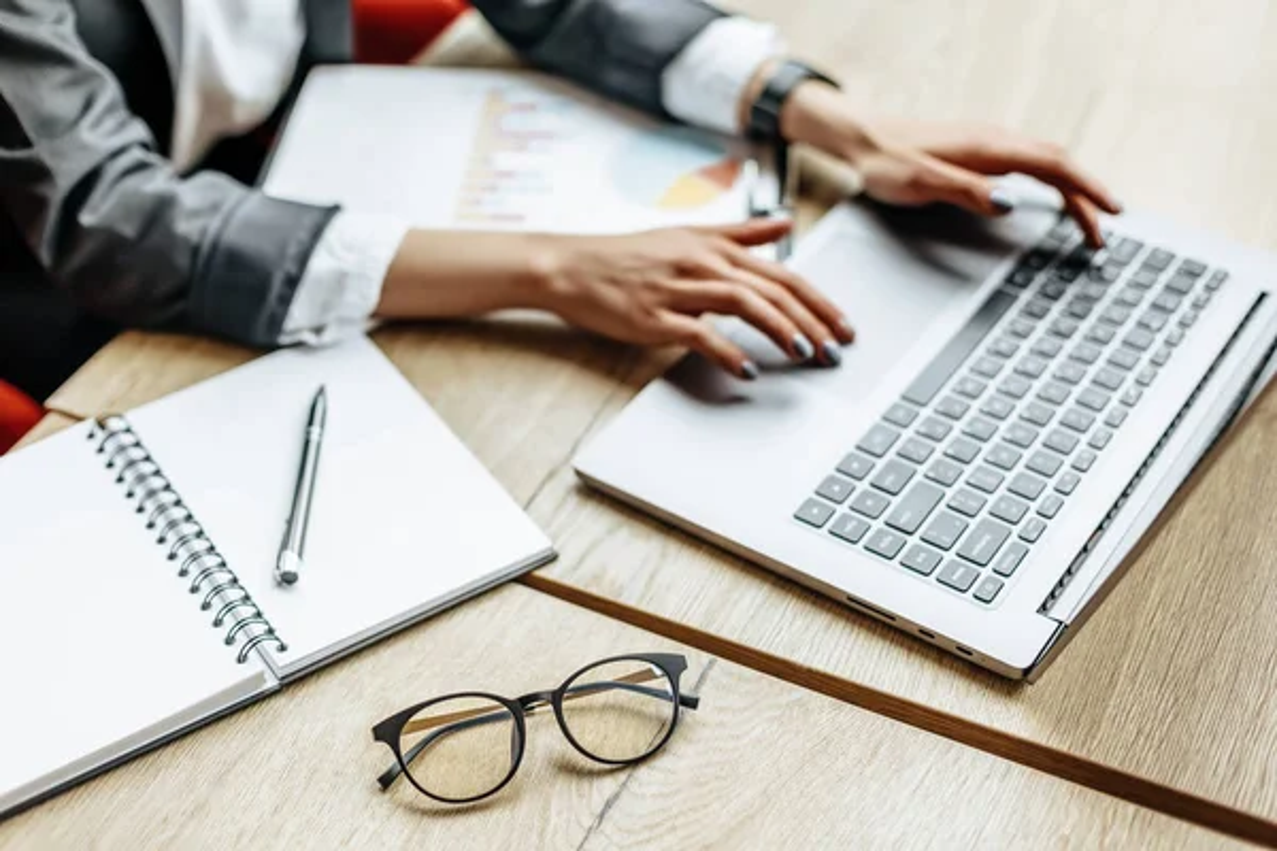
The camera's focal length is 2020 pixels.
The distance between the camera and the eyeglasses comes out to 87.2 cm.
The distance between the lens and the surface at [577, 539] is 94.6 cm.
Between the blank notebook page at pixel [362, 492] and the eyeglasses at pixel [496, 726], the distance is 14.6 cm.
